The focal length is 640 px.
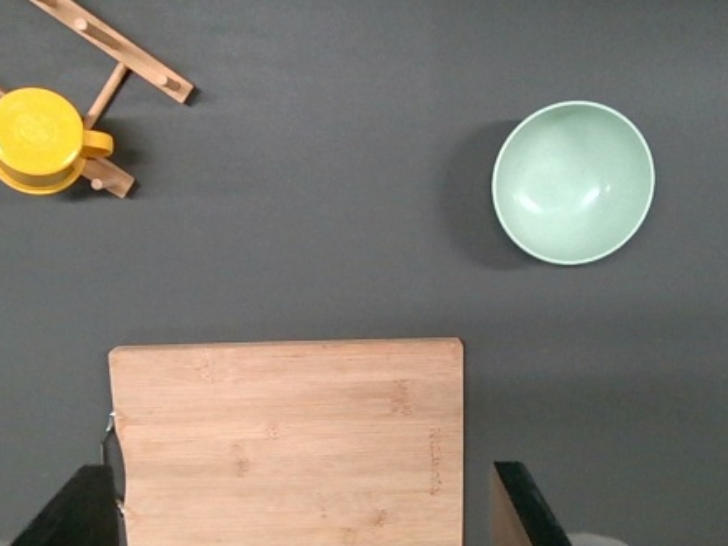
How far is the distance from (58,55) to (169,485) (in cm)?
41.4

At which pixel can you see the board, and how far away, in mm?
[287, 455], 615 mm

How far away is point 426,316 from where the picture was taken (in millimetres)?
608

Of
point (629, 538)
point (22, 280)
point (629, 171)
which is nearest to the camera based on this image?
point (629, 171)

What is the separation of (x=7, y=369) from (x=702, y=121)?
0.69 metres

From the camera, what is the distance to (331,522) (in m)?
0.63

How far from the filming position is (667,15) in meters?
0.57

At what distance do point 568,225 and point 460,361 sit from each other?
6.18 inches

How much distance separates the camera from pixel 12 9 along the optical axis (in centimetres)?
55.2

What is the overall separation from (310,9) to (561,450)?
478 mm

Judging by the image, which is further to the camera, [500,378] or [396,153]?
[500,378]

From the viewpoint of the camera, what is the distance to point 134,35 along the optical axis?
558mm

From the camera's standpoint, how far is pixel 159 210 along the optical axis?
0.59m

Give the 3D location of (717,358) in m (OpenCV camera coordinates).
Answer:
(0.338, 0.081, 0.621)

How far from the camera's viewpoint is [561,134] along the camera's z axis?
562 millimetres

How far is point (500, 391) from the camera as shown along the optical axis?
62.2cm

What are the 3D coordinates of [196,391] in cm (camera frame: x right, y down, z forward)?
(-15.9, 11.1, 60.2)
